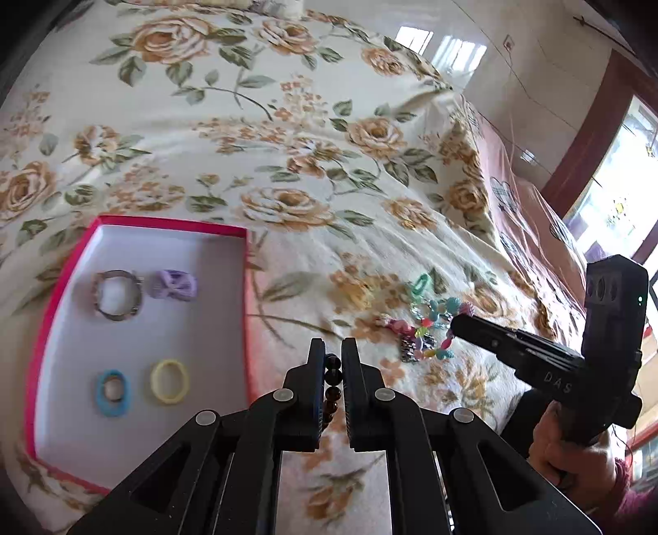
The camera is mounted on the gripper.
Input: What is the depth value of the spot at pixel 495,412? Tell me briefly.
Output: About 27.1cm.
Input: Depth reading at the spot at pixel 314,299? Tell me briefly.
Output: 31.1cm or so.
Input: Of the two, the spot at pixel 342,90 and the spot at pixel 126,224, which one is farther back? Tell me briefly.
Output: The spot at pixel 342,90 sits farther back.
